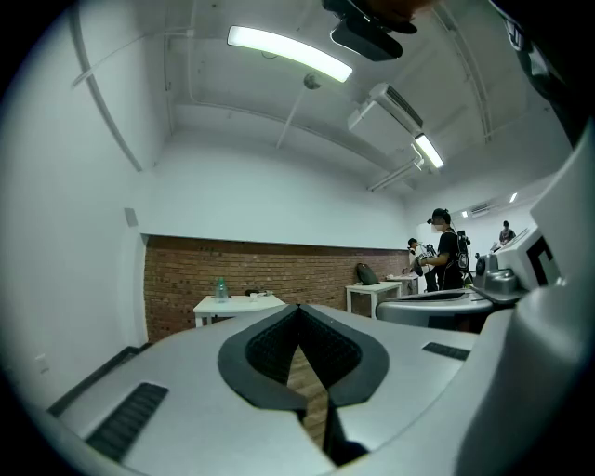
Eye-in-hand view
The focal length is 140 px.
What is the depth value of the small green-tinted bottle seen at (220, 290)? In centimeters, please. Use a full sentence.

The camera sees the small green-tinted bottle seen at (220, 290) at a depth of 123 centimetres.

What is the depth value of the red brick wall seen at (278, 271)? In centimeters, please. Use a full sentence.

The camera sees the red brick wall seen at (278, 271) at a depth of 188 centimetres.

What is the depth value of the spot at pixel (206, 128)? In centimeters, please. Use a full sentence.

The camera sees the spot at pixel (206, 128) at a depth of 168 centimetres.

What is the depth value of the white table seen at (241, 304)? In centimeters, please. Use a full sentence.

The camera sees the white table seen at (241, 304) at a depth of 123 centimetres.

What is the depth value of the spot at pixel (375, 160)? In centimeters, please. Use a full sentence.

The camera sees the spot at pixel (375, 160) at a depth of 248 centimetres.

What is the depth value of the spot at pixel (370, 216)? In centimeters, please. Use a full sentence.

The camera sees the spot at pixel (370, 216) at a depth of 274 centimetres.

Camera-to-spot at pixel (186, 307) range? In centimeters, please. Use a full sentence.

The camera depth at the spot at pixel (186, 307) is 133 centimetres.

